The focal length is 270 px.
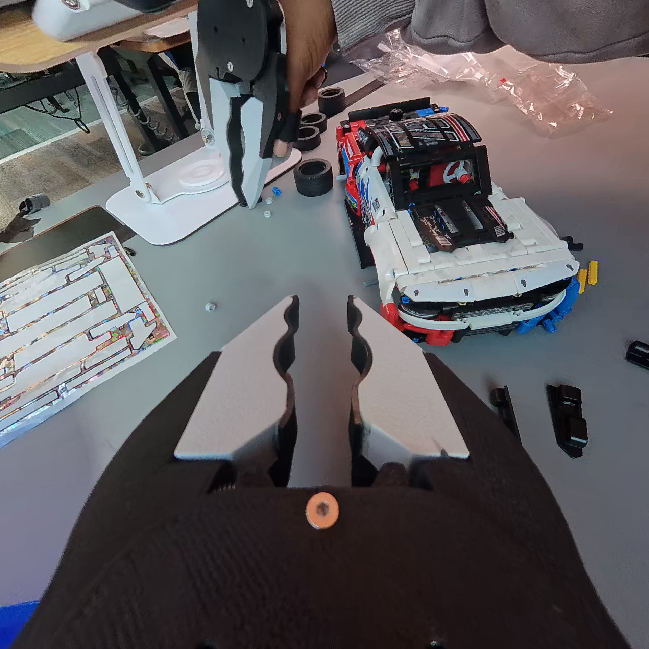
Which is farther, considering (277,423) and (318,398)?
(318,398)

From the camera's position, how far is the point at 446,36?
217 millimetres

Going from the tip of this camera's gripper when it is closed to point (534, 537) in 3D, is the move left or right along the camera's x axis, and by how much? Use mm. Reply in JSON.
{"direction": "right", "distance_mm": 39}

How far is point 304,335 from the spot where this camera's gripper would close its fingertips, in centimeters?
6.1

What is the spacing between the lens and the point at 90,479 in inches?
6.54

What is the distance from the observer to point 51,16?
161 millimetres

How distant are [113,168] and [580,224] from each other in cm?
281.2

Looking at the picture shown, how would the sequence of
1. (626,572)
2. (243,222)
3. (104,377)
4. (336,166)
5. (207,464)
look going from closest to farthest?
(207,464)
(626,572)
(104,377)
(243,222)
(336,166)

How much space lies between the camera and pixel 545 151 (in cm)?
30.2

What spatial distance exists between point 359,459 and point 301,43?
30.3 cm

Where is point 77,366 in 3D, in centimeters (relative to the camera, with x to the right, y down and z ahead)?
(-19.2, 3.3, 21.2)

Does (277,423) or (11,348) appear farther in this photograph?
(11,348)

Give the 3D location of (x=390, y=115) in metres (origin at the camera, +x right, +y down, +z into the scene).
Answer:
(0.066, -0.210, 0.273)

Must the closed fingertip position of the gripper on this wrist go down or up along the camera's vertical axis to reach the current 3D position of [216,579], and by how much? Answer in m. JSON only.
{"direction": "down", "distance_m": 0.054}

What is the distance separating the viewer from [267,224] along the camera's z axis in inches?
11.39

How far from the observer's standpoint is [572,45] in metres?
0.19

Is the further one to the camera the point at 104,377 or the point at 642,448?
the point at 104,377

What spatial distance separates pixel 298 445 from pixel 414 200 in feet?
0.61

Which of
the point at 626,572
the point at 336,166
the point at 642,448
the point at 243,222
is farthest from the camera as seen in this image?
the point at 336,166

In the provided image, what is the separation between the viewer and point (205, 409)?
0.242 ft

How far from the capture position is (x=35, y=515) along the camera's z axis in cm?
15.8

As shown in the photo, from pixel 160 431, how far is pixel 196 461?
0.01 m

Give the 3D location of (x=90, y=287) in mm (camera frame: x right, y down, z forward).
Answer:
(-227, -36, 265)

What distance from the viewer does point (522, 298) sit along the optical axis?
0.528 feet

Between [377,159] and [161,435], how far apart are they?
0.823ft

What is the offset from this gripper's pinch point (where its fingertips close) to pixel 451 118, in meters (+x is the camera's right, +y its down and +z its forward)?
(0.104, -0.154, 0.070)

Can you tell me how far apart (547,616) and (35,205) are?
0.55 m
